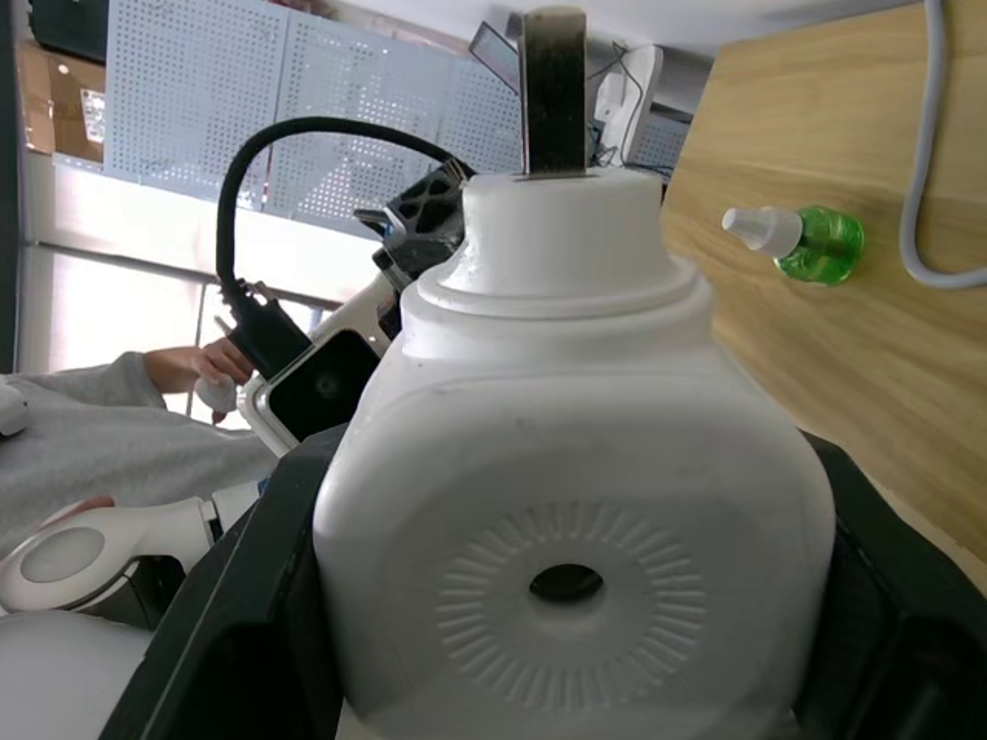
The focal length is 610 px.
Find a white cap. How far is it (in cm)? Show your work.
Pixel: (768, 230)
Endpoints: (726, 215), (799, 239)
Size in the image = √((799 − 726)² + (239 − 215)²) = 77 px
True size ≈ 4.4 cm
Depth = focal length × true size / size in the image = 610 × 4.4 / 77 = 34.9 cm
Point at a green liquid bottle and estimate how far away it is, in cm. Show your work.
Pixel: (813, 242)
Endpoints: (748, 245), (862, 245)
Size in the image = 862 − 748 = 114 px
True size ≈ 6.5 cm
Depth = focal length × true size / size in the image = 610 × 6.5 / 114 = 34.8 cm
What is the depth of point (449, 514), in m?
0.061
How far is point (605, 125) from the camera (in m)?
0.940
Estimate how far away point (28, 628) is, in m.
0.259
